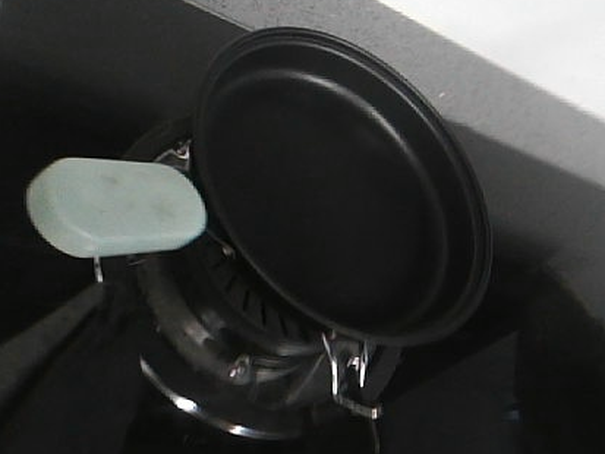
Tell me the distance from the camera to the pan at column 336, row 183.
Approximately 35.4 cm.
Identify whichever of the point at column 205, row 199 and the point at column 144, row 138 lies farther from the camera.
The point at column 144, row 138.
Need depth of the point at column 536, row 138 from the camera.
Approximately 62.2 cm.
